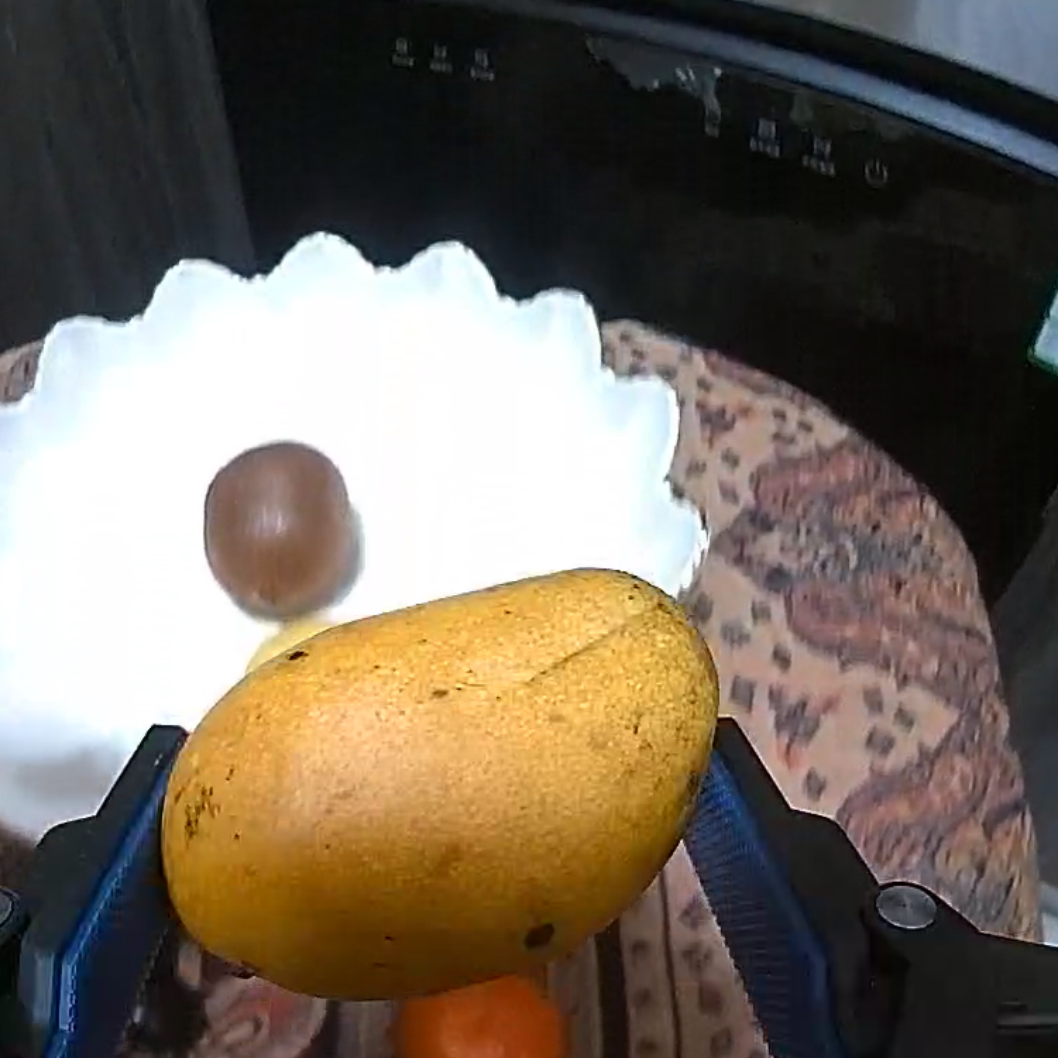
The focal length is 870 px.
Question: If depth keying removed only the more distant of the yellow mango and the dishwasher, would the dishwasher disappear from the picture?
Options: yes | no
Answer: yes

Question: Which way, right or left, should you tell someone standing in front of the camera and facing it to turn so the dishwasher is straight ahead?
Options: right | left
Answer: left

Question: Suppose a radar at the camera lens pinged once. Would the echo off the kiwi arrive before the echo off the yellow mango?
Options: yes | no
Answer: no

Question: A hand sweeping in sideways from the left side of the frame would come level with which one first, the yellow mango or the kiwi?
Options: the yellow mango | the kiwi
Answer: the kiwi

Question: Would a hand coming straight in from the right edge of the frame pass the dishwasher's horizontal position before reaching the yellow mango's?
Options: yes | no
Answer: yes

